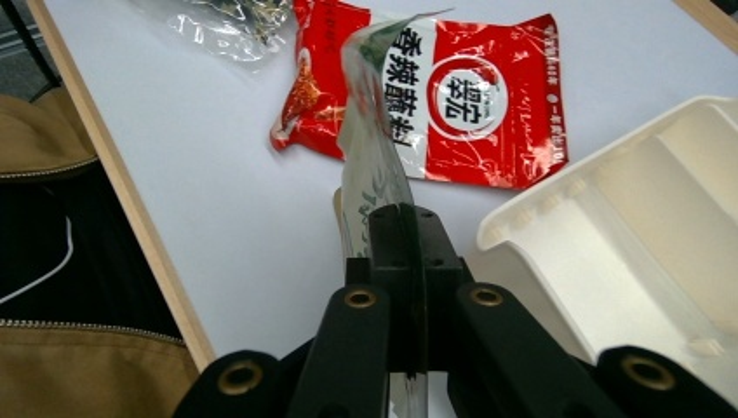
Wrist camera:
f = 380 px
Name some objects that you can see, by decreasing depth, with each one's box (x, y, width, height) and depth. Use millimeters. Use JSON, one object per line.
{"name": "red snack bag", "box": [270, 0, 297, 188], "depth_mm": 297}
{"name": "white plastic tray", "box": [466, 98, 272, 308], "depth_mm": 265}
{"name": "brown black bag", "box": [0, 89, 198, 327], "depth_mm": 228}

